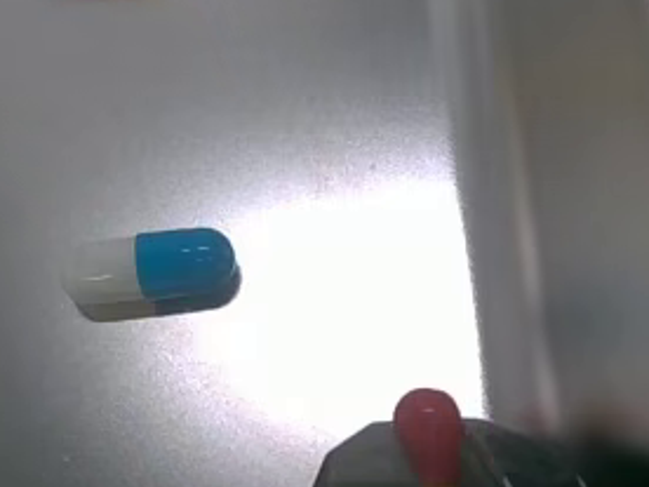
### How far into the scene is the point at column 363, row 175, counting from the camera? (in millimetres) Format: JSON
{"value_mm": 118}

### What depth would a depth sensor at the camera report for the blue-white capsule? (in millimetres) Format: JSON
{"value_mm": 109}

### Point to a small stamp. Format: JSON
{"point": null}

